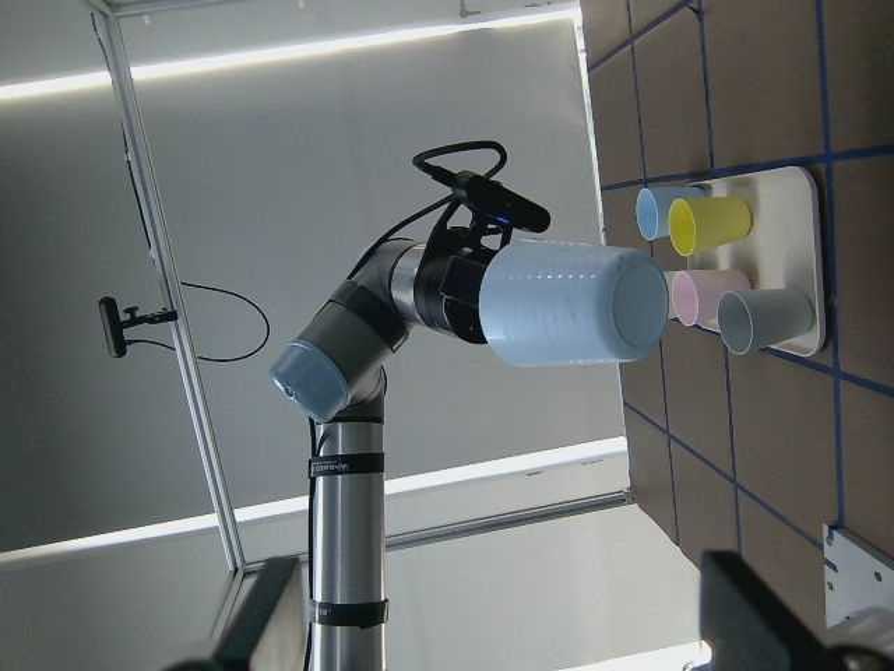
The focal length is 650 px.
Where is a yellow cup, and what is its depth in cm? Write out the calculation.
Pixel: (703, 224)
Edge pixels: (669, 228), (750, 224)
Span in pixels = sqrt((750 - 669)^2 + (228 - 224)^2) = 81 px
Physical span ≈ 10.1 cm
Depth = focal length * physical span / span in pixels = 650 * 10.1 / 81 = 81.0 cm
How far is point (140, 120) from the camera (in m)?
1.279
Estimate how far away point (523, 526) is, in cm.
150.1
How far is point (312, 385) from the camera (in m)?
0.595
